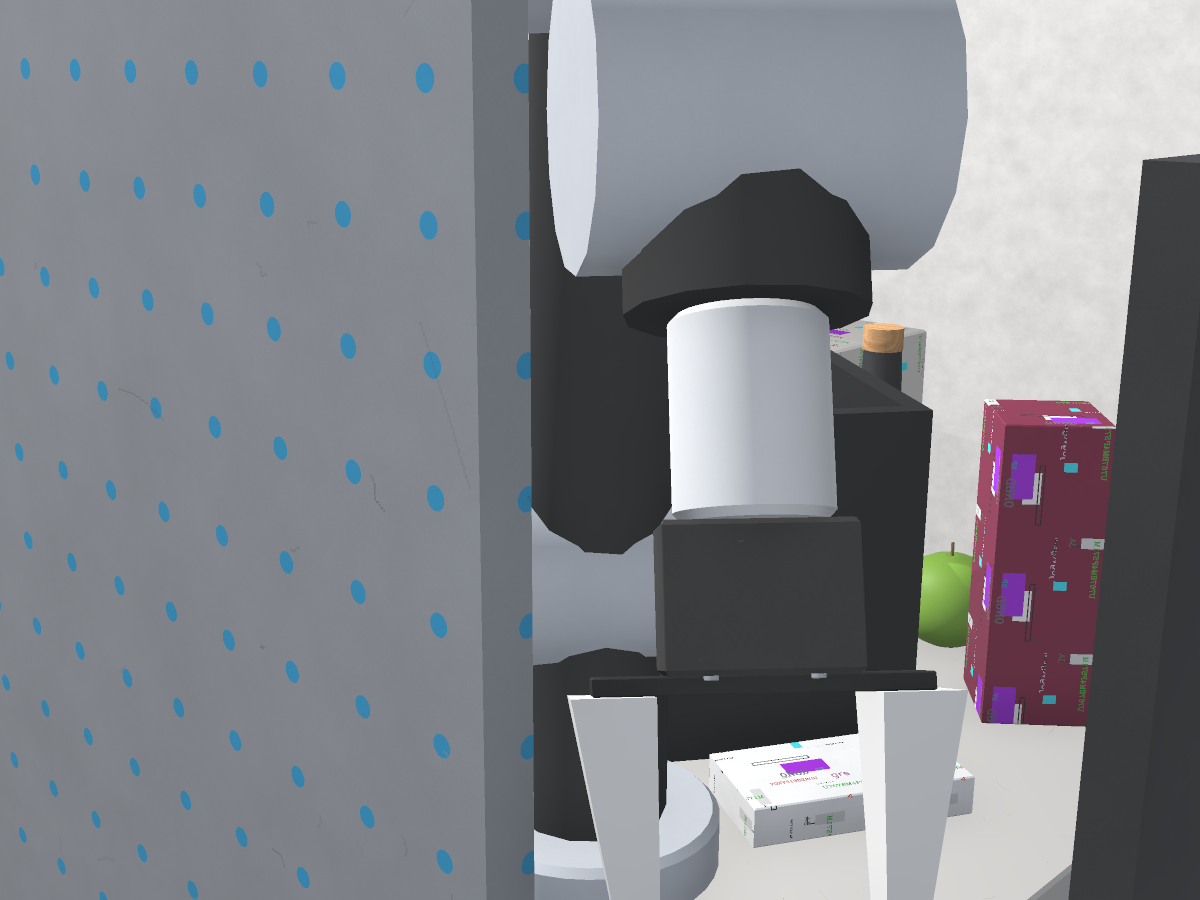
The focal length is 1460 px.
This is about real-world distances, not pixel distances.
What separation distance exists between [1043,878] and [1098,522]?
0.803ft

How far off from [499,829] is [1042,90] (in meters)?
3.19

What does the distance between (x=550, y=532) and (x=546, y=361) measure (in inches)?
3.60

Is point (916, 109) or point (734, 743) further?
point (734, 743)

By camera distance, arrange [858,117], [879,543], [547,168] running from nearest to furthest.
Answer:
[858,117] → [547,168] → [879,543]

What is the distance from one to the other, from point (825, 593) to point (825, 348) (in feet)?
0.26

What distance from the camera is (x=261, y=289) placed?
468 mm

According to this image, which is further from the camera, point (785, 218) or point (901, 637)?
point (901, 637)

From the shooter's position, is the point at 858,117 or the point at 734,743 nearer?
the point at 858,117

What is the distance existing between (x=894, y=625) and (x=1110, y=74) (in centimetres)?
267.2

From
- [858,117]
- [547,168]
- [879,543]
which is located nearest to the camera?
[858,117]

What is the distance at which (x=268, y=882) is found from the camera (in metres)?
0.54

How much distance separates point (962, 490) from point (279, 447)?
3.30 m

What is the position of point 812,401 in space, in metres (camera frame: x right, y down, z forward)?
(0.067, -0.015, 0.460)

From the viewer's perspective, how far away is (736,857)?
31.67 inches

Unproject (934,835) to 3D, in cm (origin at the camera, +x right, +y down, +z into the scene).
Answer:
(10.3, 11.9, 45.0)

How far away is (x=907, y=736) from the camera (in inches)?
17.72

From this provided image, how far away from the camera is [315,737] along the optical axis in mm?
495

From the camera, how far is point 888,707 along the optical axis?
450 millimetres

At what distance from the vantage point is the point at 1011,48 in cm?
332.5

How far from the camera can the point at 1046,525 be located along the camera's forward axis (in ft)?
3.05

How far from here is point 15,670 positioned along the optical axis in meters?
0.67

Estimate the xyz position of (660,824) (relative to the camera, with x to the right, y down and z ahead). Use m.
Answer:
(0.032, 0.197, 0.770)
